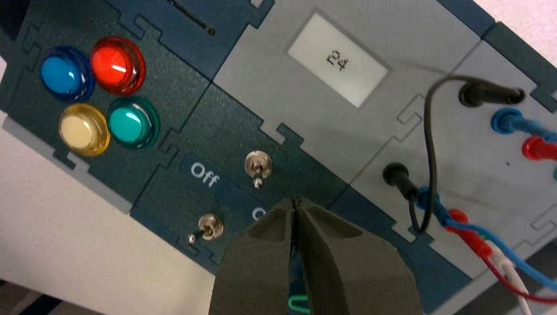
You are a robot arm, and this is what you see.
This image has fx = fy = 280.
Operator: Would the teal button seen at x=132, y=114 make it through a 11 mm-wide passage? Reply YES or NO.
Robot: NO.
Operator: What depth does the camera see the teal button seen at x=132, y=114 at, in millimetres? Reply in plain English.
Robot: Roughly 161 mm.
